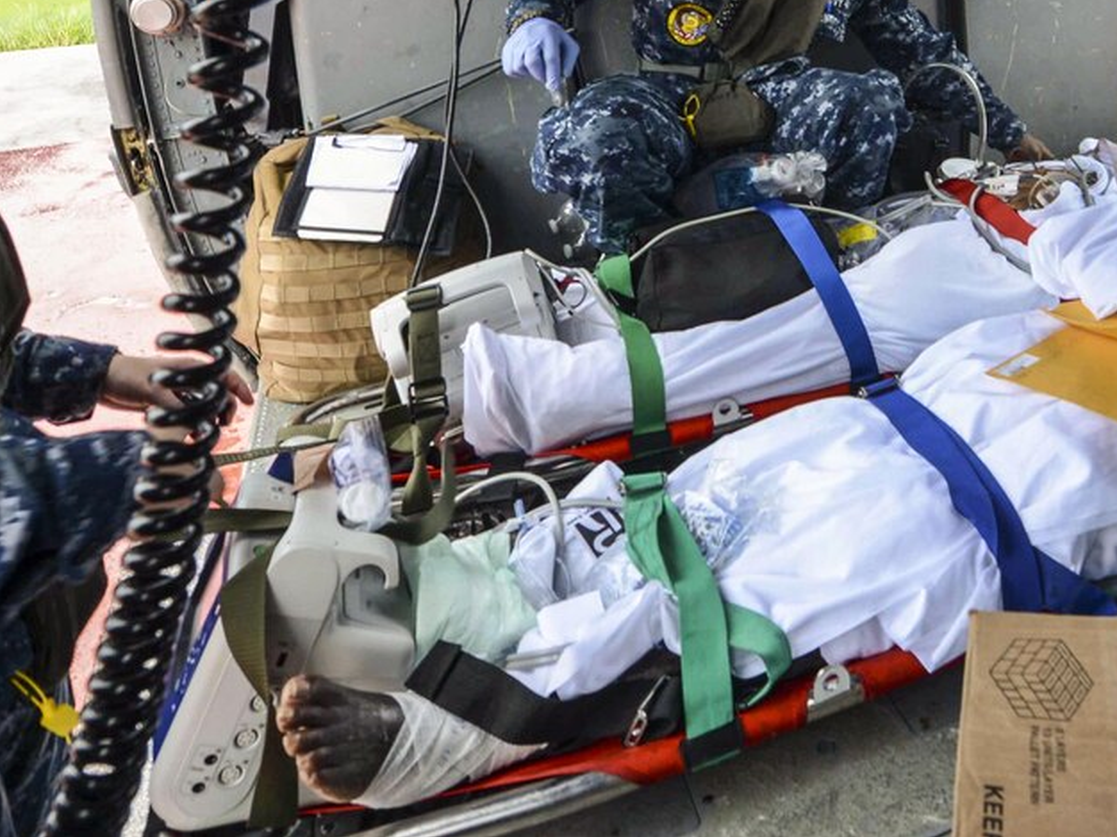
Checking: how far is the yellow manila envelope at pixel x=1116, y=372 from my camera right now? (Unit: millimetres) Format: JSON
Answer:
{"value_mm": 1526}
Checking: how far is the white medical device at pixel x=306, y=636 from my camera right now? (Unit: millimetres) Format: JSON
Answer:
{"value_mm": 1337}
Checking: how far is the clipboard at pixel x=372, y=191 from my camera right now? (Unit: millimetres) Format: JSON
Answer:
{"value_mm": 2170}
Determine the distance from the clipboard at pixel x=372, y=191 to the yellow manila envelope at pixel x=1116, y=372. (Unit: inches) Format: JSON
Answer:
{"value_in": 45.0}
